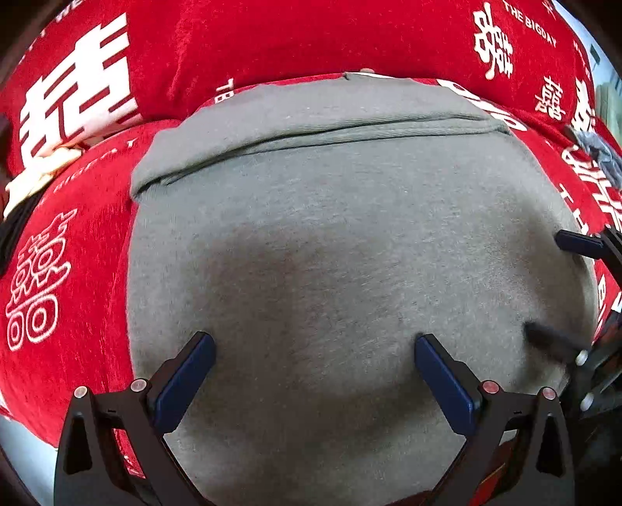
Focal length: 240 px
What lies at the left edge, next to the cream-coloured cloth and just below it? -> A piece of black fabric lies just below the cream-coloured cloth.
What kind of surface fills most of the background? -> It is a soft red cloth printed with white characters and lettering.
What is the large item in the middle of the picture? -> It is a piece of grey fabric, possibly a garment, with a folded band along its top.
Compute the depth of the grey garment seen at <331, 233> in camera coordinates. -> Approx. 13.5 centimeters.
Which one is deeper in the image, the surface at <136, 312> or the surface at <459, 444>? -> The surface at <136, 312>.
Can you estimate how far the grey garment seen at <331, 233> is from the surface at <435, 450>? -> Approx. 13.4 centimeters.
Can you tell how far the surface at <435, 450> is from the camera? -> Approx. 8.3 centimeters.
